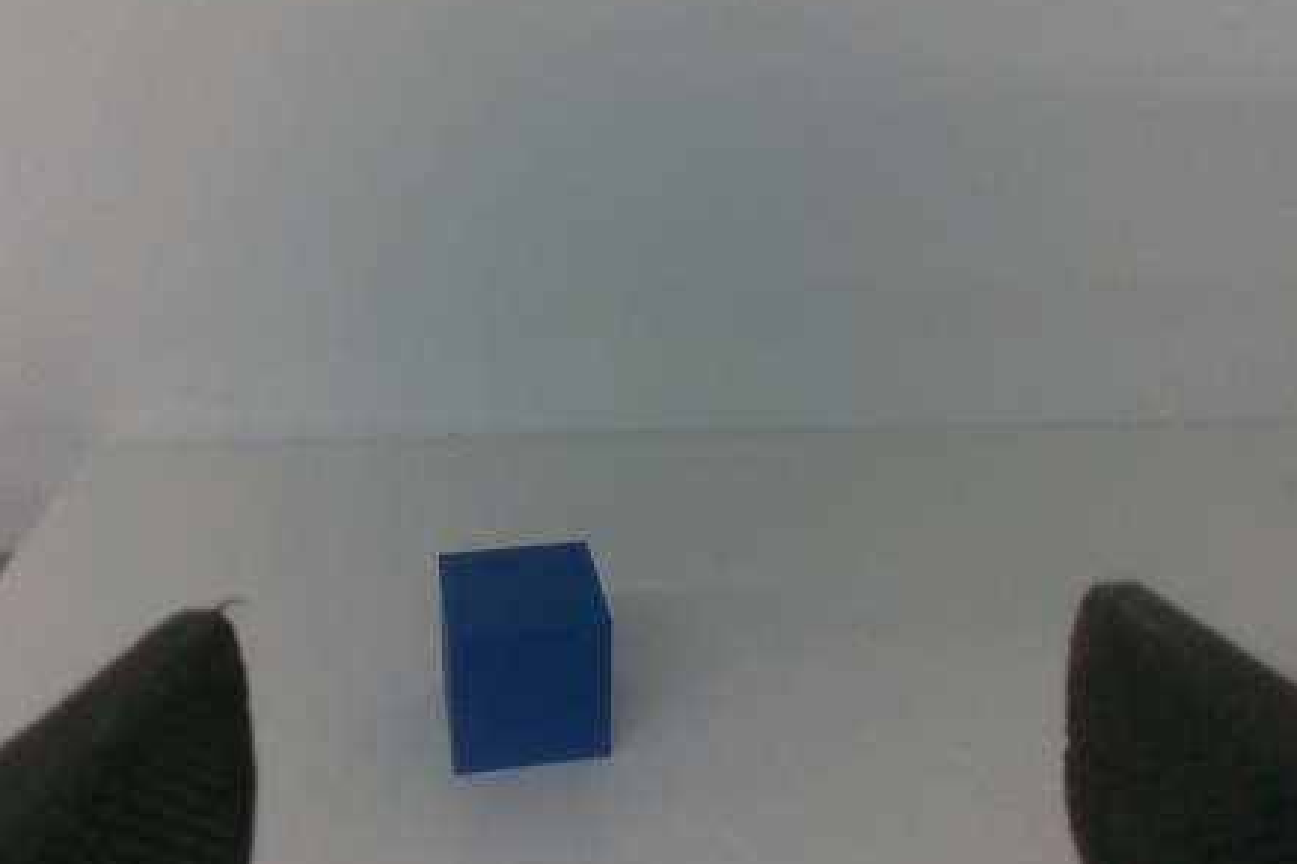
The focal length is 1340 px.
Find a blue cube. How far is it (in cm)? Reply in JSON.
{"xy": [529, 657], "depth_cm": 40.9}
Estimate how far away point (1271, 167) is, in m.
0.62
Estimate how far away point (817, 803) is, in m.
0.42
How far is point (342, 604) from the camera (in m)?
0.52
